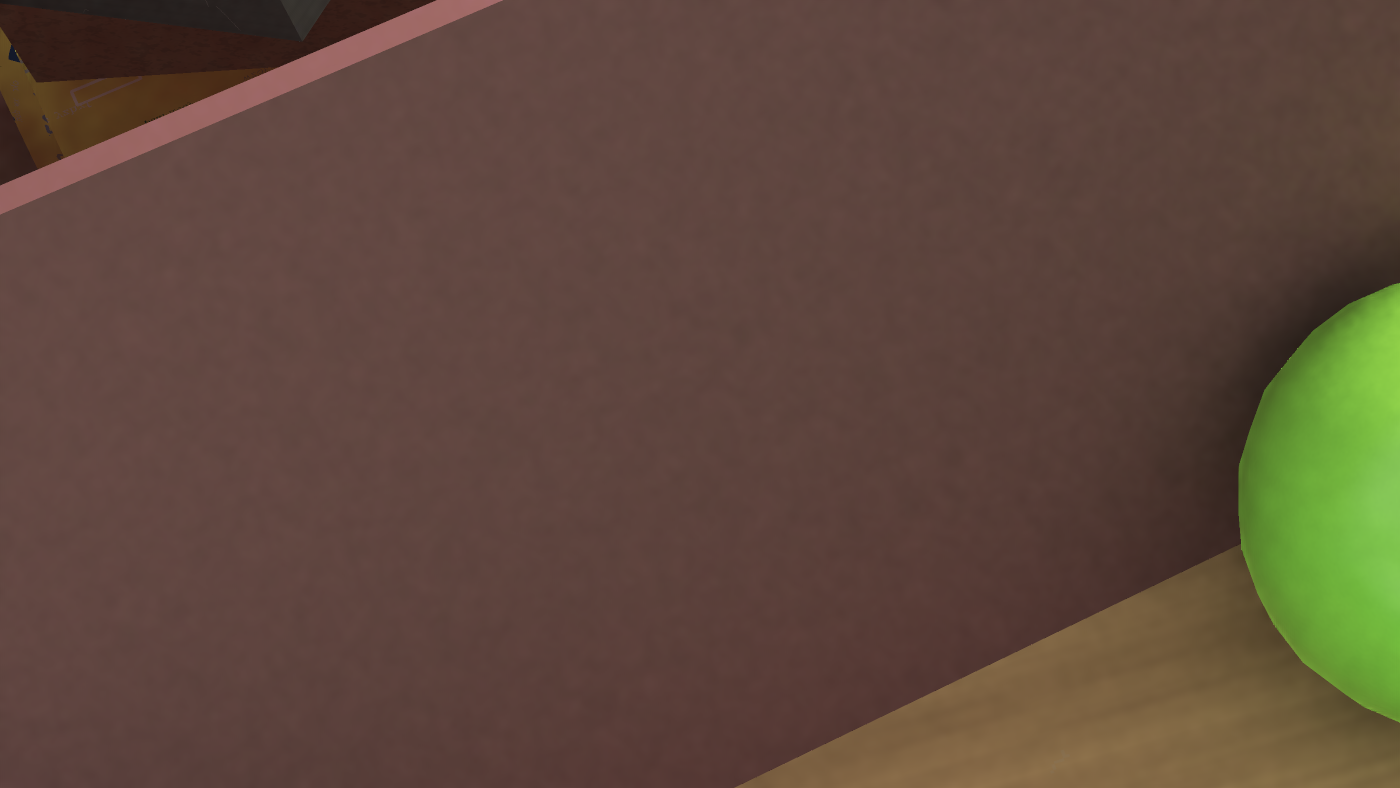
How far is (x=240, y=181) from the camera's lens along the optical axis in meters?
0.368

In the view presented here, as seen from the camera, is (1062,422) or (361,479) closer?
(361,479)

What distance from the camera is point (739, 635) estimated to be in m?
0.463

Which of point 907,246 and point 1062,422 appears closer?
point 907,246

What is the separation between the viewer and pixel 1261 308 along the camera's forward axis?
0.466 meters

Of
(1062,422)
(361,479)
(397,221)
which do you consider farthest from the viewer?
(1062,422)

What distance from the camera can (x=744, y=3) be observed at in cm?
38.4

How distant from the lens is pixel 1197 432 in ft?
1.570

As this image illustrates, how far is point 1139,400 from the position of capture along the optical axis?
0.467 m

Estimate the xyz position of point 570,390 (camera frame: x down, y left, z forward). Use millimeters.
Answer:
(-1, 19, 414)

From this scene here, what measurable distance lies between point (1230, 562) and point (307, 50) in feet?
0.660

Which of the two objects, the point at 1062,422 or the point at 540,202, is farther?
the point at 1062,422

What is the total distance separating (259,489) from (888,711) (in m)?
0.136

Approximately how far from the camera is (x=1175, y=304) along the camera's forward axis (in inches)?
17.97

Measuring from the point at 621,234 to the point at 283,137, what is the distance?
5.5 centimetres

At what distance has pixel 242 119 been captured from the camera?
0.362m

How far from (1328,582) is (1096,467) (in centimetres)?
5.2

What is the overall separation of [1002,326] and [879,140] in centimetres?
4.8

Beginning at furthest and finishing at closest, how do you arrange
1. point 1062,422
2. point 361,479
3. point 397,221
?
point 1062,422, point 361,479, point 397,221

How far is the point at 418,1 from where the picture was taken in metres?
0.535

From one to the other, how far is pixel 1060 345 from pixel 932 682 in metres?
0.071

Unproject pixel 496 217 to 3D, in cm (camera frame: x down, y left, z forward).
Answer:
(-2.4, 2.8, 38.9)

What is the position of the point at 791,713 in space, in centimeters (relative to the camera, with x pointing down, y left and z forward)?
(5.4, -1.5, 48.0)
